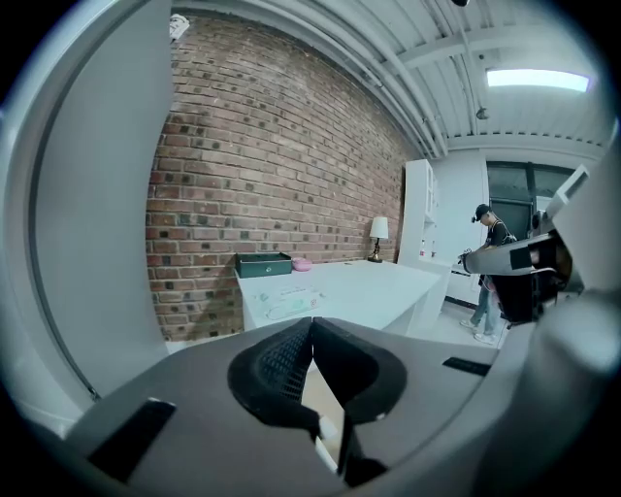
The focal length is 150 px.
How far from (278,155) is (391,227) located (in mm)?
1492

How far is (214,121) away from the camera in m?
0.513

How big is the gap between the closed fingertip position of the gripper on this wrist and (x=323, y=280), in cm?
60.4

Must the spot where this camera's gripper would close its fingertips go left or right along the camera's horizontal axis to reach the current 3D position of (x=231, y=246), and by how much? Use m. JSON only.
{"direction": "left", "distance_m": 0.420}

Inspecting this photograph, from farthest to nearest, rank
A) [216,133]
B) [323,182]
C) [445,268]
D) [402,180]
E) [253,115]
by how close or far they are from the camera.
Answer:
[402,180] → [445,268] → [323,182] → [253,115] → [216,133]

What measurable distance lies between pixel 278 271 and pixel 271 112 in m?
0.904

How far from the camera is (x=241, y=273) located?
585 mm

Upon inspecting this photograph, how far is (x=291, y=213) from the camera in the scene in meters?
0.855

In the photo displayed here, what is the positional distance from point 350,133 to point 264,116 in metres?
0.747

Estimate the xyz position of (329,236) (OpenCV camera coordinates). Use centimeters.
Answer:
(11.9, -6.1, 106.3)

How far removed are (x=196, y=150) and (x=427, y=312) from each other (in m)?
2.450

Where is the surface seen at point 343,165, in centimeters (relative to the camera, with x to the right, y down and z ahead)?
(23.1, -61.5, 104.3)

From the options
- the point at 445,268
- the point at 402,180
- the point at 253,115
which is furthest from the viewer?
the point at 402,180

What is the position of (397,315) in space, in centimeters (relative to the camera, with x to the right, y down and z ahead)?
(27.7, 23.5, 41.5)

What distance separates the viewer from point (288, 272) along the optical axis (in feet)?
2.359

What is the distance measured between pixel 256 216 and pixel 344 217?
68.2 cm

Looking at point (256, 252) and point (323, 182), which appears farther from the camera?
point (323, 182)

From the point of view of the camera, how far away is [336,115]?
3.045 ft

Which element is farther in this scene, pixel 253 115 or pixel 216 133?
pixel 253 115

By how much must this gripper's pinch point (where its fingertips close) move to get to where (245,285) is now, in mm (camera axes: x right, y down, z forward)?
(-267, 106, 415)

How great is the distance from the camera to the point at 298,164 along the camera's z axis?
0.827 meters

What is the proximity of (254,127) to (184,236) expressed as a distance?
0.660m

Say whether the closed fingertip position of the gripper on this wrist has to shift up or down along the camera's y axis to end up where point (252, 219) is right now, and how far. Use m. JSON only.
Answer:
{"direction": "up", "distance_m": 0.183}

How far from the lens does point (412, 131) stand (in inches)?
66.97

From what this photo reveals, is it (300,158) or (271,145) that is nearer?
(271,145)

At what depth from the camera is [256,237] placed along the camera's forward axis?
75.3 centimetres

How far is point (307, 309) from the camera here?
1.312 feet
